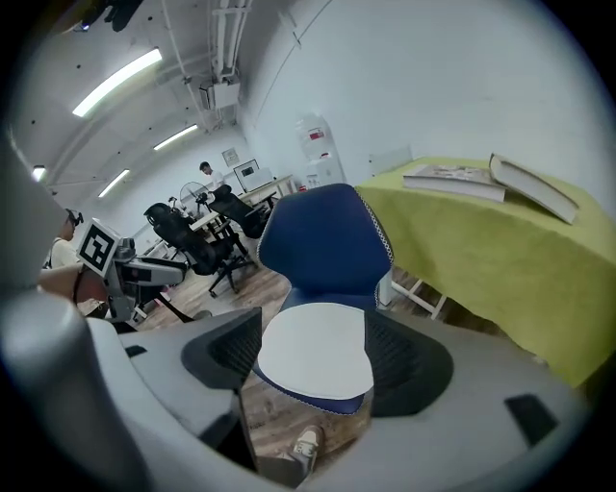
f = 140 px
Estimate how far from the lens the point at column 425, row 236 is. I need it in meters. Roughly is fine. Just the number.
0.36

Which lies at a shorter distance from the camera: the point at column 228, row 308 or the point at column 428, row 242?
point at column 428, row 242

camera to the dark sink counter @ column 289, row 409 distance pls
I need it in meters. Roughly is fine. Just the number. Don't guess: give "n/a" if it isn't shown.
n/a

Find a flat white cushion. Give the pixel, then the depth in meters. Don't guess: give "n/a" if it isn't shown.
column 317, row 364, 0.35 meters

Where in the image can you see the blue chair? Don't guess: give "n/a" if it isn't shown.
column 322, row 245

